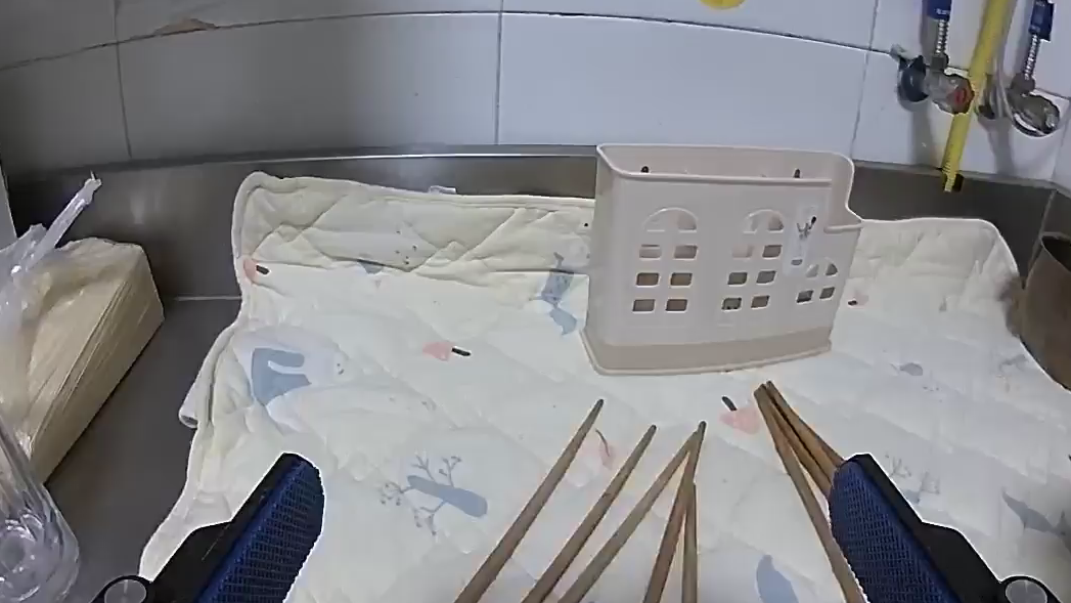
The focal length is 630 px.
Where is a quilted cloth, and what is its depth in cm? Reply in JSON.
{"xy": [469, 370], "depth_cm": 41.8}
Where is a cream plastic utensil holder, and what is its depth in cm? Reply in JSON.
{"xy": [719, 257], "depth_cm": 39.6}
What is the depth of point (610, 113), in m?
0.506
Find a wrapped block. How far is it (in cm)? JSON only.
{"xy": [70, 329], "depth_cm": 33.0}
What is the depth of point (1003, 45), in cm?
49.4
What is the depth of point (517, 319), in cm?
47.7
